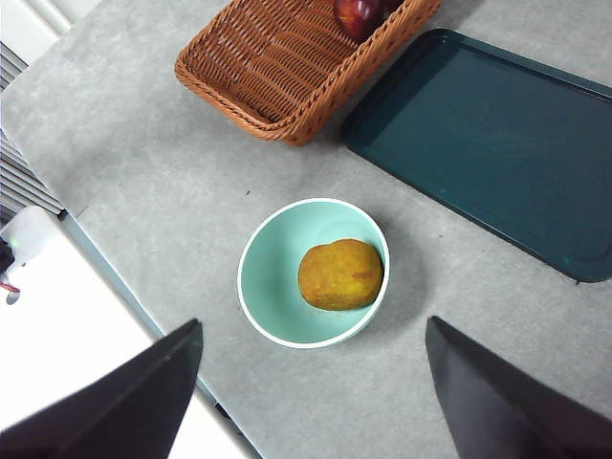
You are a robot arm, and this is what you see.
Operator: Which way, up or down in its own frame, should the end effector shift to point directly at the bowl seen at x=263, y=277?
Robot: down
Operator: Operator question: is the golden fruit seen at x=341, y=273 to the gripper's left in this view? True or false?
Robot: false
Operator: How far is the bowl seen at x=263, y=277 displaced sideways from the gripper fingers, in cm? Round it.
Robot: left by 4 cm
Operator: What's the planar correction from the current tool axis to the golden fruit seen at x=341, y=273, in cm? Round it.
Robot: right by 2 cm and down by 8 cm
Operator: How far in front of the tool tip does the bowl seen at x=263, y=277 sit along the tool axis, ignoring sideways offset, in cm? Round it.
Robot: 21 cm
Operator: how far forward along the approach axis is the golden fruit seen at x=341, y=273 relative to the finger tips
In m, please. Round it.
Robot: 0.18 m
